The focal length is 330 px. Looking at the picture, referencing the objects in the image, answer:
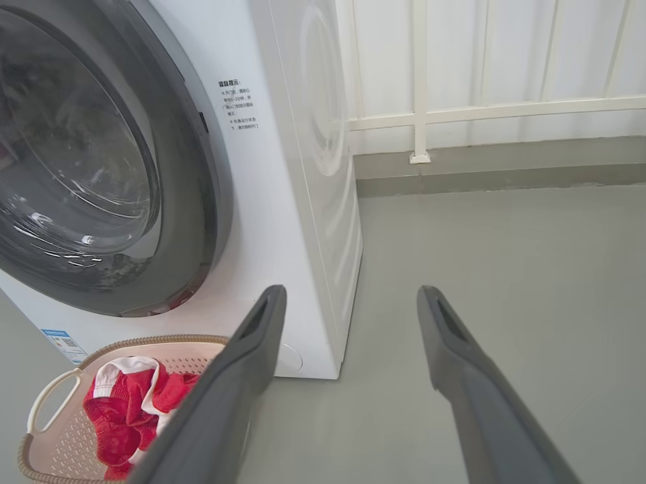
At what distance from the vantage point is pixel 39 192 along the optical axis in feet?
1.511

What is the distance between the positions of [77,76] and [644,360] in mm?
835

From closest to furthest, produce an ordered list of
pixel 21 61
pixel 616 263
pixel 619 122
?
pixel 21 61, pixel 616 263, pixel 619 122

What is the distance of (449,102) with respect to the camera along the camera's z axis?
0.967 metres

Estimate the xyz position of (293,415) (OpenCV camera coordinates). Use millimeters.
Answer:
(-45, 272, 516)

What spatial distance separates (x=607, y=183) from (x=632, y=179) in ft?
0.205

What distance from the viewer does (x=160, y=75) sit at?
0.274m

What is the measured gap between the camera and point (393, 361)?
0.562m

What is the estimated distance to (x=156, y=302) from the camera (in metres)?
0.434

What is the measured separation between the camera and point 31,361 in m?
0.730

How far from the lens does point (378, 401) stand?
1.657 ft

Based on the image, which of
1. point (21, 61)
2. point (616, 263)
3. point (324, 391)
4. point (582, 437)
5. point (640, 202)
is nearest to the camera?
point (21, 61)

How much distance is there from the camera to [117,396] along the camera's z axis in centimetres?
46.0

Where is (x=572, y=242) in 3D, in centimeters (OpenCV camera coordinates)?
(58.2, 0.1, 72.6)

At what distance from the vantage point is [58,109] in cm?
37.0

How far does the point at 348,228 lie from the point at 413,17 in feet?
2.064

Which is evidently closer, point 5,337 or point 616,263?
point 616,263

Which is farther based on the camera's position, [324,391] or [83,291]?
[324,391]

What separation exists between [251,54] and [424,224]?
0.713m

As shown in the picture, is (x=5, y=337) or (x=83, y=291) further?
(x=5, y=337)

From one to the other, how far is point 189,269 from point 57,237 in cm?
22.7

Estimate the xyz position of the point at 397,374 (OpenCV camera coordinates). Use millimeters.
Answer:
(123, 219, 538)

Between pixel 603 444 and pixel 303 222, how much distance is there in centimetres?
47.8
